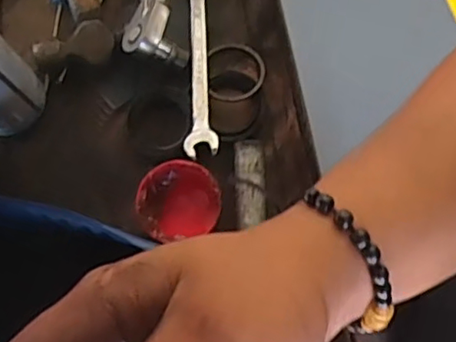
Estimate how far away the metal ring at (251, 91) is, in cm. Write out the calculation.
Opposite edges: (236, 43), (236, 102)
Real size ≈ 5.2 cm
Size in pixels = 102 - 43 = 59 px
Focal length ≈ 600 px
Distance = focal length · real size / size in pixels = 600 · 5.2 / 59 = 52.9 cm
